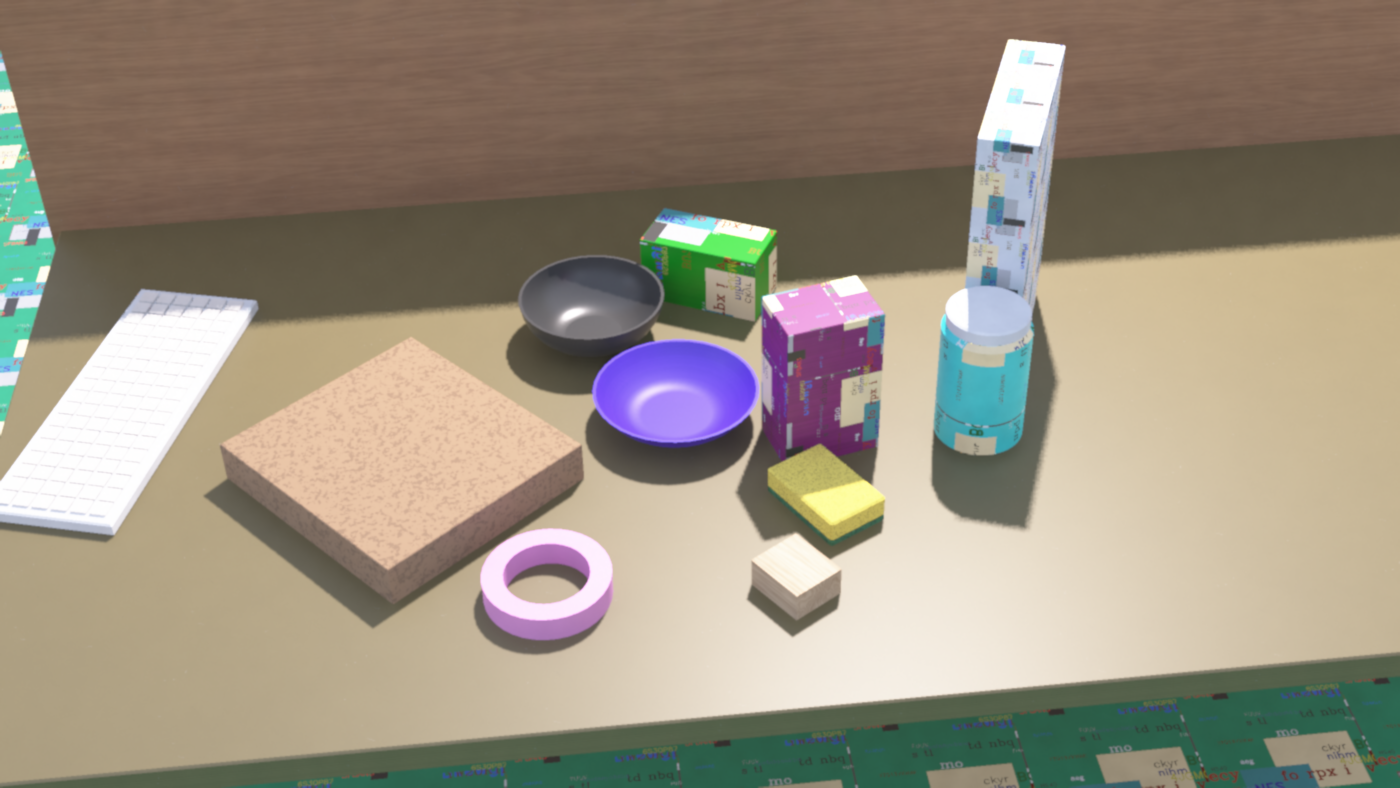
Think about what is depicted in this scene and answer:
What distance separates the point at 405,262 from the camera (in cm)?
204.1

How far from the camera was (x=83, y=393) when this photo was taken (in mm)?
1839

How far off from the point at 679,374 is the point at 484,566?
0.333m

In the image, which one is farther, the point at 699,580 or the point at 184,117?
the point at 184,117

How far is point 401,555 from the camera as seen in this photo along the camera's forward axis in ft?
5.285

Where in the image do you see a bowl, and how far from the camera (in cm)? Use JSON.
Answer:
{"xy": [676, 392], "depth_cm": 184.5}

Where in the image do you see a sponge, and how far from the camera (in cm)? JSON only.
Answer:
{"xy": [826, 494], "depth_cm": 168.5}

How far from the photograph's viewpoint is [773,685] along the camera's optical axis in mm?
1541

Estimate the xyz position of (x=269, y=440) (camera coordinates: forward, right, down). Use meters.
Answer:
(1.737, -0.401, 0.043)

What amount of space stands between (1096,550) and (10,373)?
75.31 inches

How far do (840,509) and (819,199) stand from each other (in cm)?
56.1

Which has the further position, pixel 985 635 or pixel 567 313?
pixel 567 313

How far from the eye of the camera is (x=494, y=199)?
213.8 cm

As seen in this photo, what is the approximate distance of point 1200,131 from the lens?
2185mm

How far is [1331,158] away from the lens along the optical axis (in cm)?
217.7

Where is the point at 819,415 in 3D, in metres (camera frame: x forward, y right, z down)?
(1.729, 0.111, 0.020)

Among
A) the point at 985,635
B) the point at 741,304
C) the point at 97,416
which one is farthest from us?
the point at 741,304

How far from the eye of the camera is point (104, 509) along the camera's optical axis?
1703 millimetres

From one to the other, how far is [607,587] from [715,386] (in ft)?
1.025
